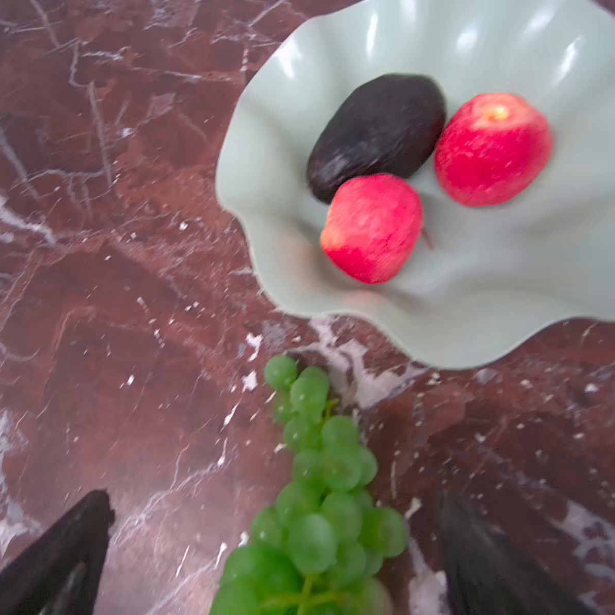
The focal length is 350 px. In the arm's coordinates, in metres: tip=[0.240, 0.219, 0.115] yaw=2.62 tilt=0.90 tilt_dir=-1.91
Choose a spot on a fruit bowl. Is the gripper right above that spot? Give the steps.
Fruit bowl: pixel (582, 248)
Spot straight below the gripper: (295, 493)
Gap right in the picture ≈ 0.144 m
Gap up in the picture ≈ 0.100 m
Picture right, in the arm's axes = (cos(yaw), sin(yaw)) = (cos(2.62), sin(2.62)) = (-0.867, 0.498)
Picture up, in the arm's axes = (-sin(yaw), cos(yaw)) = (-0.498, -0.867)
Move = gap right × picture right + gap up × picture up = 0.144 × (-0.867, 0.498) + 0.100 × (-0.498, -0.867) = (-0.175, -0.015) m
Goal = tip + move = (0.240, 0.219) + (-0.175, -0.015) = (0.065, 0.204) m
Distance to move = √((-0.175)² + (-0.015)²) = 0.176 m
Lined up (within 0.02 m)? 0.176 ≥ 0.02, so no
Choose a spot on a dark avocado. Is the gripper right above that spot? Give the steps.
Dark avocado: pixel (381, 135)
Spot straight below the gripper: (295, 493)
Gap right in the picture ≈ 0.058 m
Gap up in the picture ≈ 0.173 m
Picture right, in the arm's axes = (cos(yaw), sin(yaw)) = (cos(2.62), sin(2.62)) = (-0.867, 0.498)
Picture up, in the arm's axes = (-sin(yaw), cos(yaw)) = (-0.498, -0.867)
Move = gap right × picture right + gap up × picture up = 0.058 × (-0.867, 0.498) + 0.173 × (-0.498, -0.867) = (-0.136, -0.121) m
Goal = tip + move = (0.240, 0.219) + (-0.136, -0.121) = (0.104, 0.098) m
Distance to move = √((-0.136)² + (-0.121)²) = 0.182 m
Lined up (within 0.02 m)? 0.182 ≥ 0.02, so no
